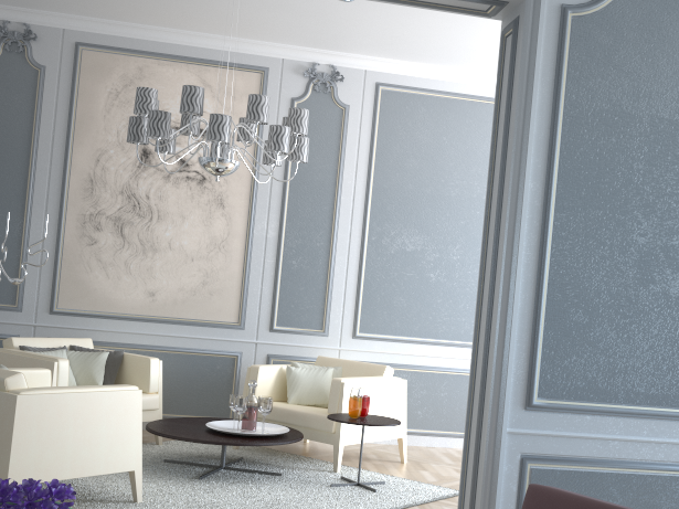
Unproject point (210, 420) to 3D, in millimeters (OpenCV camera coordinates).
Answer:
(-768, 992, 5924)

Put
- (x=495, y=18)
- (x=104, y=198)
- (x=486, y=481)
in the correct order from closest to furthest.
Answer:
(x=486, y=481), (x=495, y=18), (x=104, y=198)

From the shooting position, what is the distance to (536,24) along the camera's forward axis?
3.44 m

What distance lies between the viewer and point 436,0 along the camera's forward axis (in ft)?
11.8

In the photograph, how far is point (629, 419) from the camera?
136 inches

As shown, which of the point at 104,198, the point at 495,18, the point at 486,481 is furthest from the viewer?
the point at 104,198

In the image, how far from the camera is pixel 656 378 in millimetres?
3459

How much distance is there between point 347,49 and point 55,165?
2122mm

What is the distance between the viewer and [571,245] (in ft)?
11.3

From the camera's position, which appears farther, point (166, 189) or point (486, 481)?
point (166, 189)

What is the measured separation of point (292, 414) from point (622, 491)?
2.88 meters

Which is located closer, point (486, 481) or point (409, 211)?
point (486, 481)

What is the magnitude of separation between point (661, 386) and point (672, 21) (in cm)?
133

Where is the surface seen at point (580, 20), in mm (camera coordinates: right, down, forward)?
(857, -834, 3448)

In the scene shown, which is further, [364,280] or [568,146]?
[364,280]

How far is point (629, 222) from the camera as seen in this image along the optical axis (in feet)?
11.3

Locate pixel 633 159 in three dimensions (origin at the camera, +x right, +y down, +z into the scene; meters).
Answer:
(1.06, -0.34, 3.46)

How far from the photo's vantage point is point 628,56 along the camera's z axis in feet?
11.4

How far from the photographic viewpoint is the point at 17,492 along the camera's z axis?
94.8 inches

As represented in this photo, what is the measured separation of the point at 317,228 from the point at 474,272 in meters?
1.19

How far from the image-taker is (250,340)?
272 inches

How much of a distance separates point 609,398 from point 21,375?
8.14 feet

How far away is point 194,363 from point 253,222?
1.06 metres
